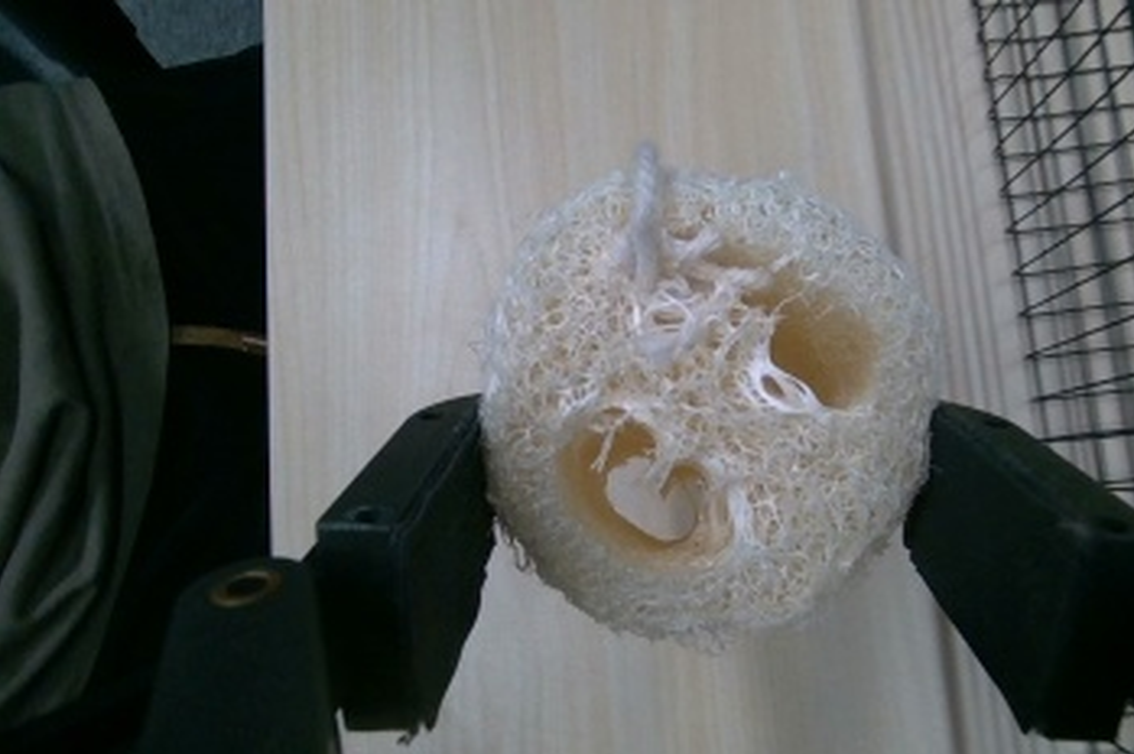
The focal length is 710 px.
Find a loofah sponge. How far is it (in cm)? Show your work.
Position in the image: (706, 404)
Endpoints: (651, 634), (760, 178)
Size in pixels = √((760 - 651)² + (634 - 178)²) = 469 px
True size ≈ 5.0 cm
Distance = focal length × true size / size in pixels = 710 × 5.0 / 469 = 7.6 cm
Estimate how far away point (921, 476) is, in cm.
8.2
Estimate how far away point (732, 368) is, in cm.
7.5
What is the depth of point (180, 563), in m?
0.317
